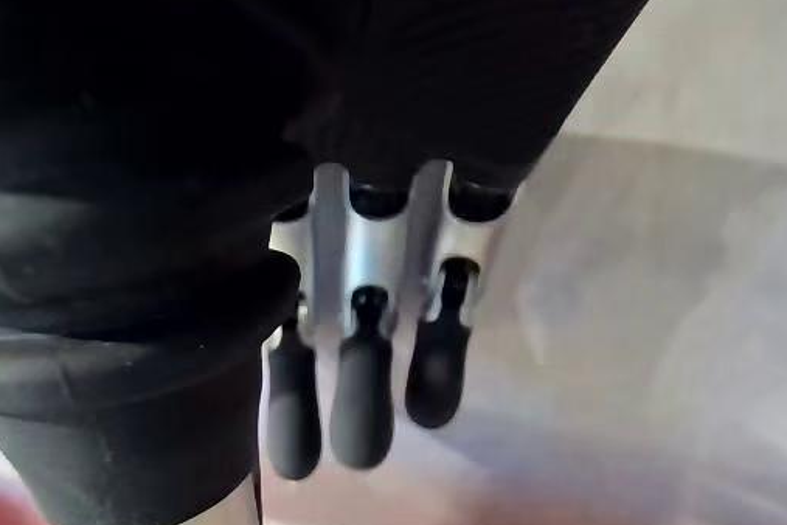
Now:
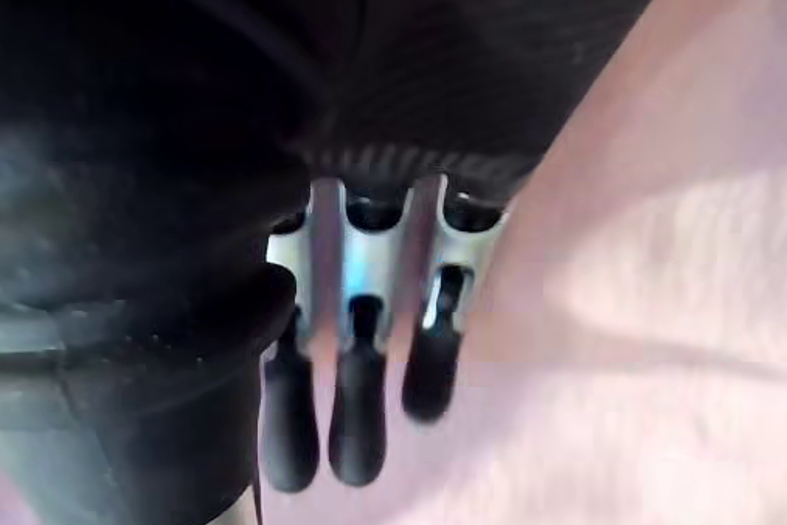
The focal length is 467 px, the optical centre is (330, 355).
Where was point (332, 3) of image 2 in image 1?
on the gripper
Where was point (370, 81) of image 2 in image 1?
on the gripper
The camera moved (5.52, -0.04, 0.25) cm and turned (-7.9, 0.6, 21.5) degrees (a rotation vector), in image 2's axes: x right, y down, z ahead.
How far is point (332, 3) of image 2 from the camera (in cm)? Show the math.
Match in image 1: it moves with the camera, so can't triangulate
Depth by eye ≈ 5.3 cm
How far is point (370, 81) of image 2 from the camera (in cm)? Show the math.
Match in image 1: it moves with the camera, so can't triangulate
Depth by eye ≈ 7.1 cm
